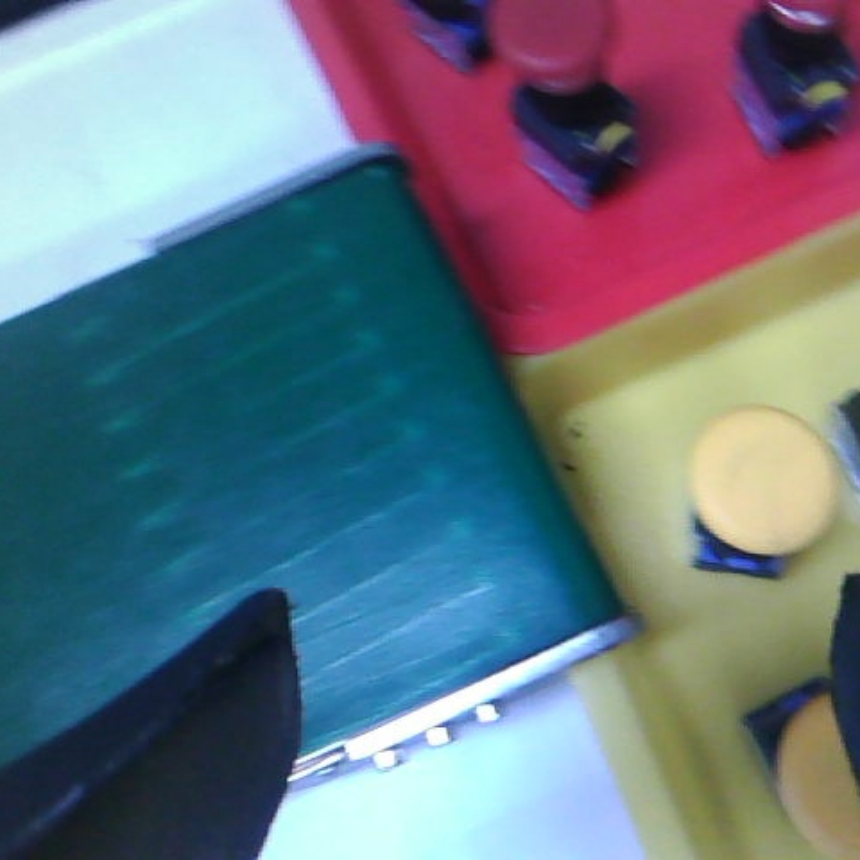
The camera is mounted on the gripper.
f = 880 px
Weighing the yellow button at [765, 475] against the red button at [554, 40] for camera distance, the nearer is the yellow button.
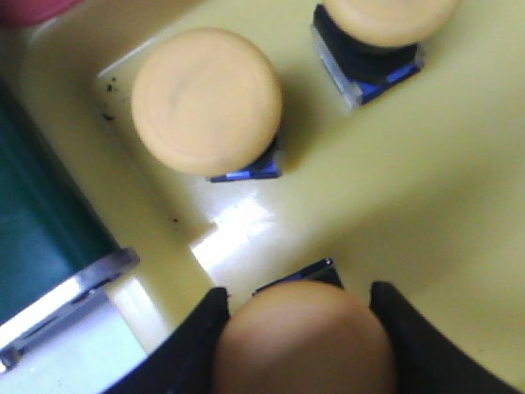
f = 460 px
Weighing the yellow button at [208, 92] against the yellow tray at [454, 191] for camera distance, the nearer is the yellow button.
